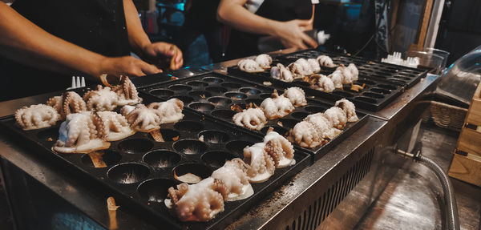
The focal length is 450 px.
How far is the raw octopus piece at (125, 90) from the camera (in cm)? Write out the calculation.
Edge pixels: (121, 75), (130, 104)
Real span ≈ 4.6 cm
Apparent span = sqrt((130 - 121)^2 + (104 - 75)^2) = 30 px
Distance from the camera = focal length * real span / apparent span = 450 * 4.6 / 30 = 69.0 cm
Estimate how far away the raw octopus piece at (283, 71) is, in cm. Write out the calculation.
Edge pixels: (270, 71), (294, 78)
Real span ≈ 4.6 cm
Apparent span = sqrt((294 - 270)^2 + (78 - 71)^2) = 25 px
Distance from the camera = focal length * real span / apparent span = 450 * 4.6 / 25 = 82.8 cm
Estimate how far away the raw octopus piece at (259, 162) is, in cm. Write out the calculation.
Edge pixels: (255, 143), (264, 181)
Real span ≈ 4.3 cm
Apparent span = sqrt((264 - 255)^2 + (181 - 143)^2) = 39 px
Distance from the camera = focal length * real span / apparent span = 450 * 4.3 / 39 = 49.6 cm
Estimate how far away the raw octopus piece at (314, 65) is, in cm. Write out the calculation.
Edge pixels: (311, 58), (317, 73)
Real span ≈ 3.3 cm
Apparent span = sqrt((317 - 311)^2 + (73 - 58)^2) = 16 px
Distance from the camera = focal length * real span / apparent span = 450 * 3.3 / 16 = 92.8 cm
